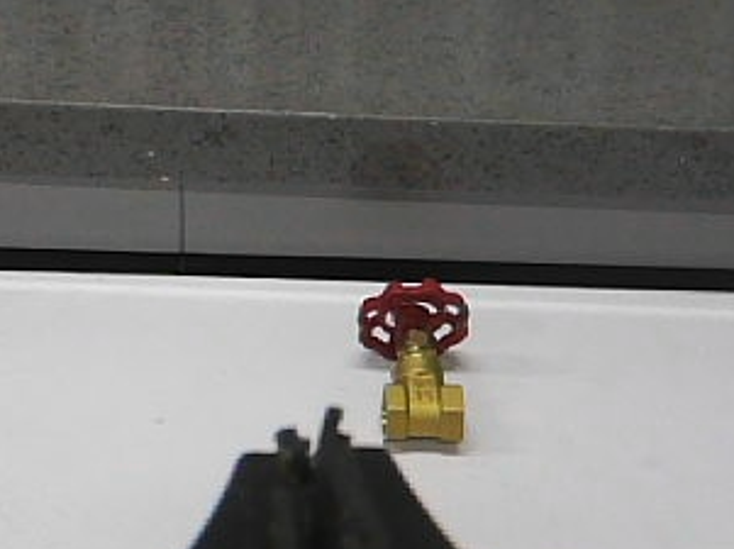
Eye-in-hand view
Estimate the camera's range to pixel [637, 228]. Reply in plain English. The z-distance from the camera to pixel [637, 228] is 62.2 cm.
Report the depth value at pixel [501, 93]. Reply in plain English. The camera sees pixel [501, 93] at a depth of 61.2 cm.
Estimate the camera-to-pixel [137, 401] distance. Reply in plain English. The estimated depth of pixel [137, 401] from the camera is 53.7 cm.
